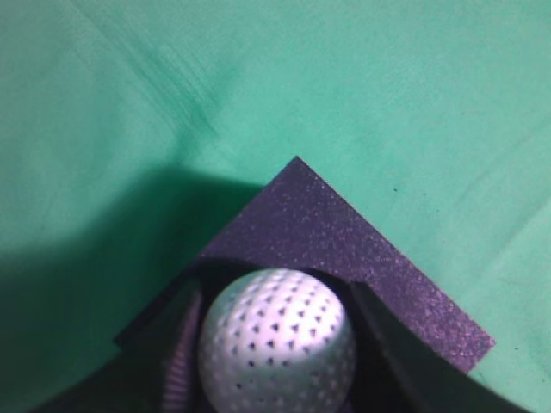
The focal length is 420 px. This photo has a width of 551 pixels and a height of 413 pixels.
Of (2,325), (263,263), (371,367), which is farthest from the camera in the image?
(2,325)

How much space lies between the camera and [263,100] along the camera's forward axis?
0.757ft

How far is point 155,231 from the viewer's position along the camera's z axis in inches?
8.82

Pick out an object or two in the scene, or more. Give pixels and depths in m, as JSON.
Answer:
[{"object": "ball", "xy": [277, 347], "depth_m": 0.091}, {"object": "cube", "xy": [344, 249], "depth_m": 0.128}]

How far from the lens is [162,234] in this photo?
223mm

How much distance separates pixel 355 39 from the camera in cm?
23.8

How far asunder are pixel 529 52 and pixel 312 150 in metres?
0.130

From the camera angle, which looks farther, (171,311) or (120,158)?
(120,158)

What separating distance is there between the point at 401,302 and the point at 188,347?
0.069 metres

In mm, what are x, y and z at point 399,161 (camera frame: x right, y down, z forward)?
(65, -16, 226)

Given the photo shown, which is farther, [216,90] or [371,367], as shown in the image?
[216,90]

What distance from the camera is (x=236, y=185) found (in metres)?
0.223

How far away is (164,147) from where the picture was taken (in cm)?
23.1

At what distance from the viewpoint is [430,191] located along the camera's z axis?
0.730 feet

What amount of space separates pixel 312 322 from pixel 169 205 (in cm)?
14.8

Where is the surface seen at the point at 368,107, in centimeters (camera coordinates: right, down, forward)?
(5.0, -4.6, 23.2)

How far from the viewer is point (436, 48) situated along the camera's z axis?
0.237m

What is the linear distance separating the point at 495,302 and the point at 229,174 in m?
0.149
